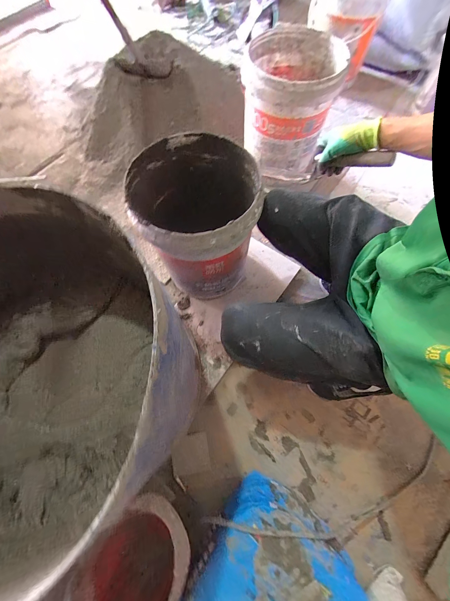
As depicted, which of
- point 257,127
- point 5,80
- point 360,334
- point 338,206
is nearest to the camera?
point 360,334

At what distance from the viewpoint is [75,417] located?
19.75 inches

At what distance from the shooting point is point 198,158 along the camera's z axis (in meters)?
0.61

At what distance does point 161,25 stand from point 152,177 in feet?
4.92

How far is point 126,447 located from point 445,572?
75.0 cm

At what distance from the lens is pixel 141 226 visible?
493 mm

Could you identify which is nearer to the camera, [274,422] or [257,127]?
[274,422]

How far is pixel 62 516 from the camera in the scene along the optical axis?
43.4cm

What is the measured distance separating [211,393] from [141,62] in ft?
3.88

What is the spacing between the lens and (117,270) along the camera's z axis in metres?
0.60

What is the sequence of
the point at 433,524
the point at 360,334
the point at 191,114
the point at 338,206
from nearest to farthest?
1. the point at 360,334
2. the point at 338,206
3. the point at 433,524
4. the point at 191,114

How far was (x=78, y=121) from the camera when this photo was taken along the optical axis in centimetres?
104.9

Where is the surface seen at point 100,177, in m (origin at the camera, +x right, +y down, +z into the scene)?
(-0.507, -0.500, 0.988)

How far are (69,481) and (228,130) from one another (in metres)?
1.25

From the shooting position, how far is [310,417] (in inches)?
26.86

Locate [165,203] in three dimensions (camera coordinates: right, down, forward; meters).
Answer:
(-0.167, -0.271, 0.675)

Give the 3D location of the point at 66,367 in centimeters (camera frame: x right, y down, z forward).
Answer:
(-35.4, 14.8, 54.0)

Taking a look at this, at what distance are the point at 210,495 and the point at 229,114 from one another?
1355 millimetres

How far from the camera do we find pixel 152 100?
95.5 cm

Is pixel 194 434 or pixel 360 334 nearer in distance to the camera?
pixel 360 334

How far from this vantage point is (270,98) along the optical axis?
0.65m

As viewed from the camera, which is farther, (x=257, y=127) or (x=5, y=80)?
(x=5, y=80)

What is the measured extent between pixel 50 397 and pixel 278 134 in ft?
3.06
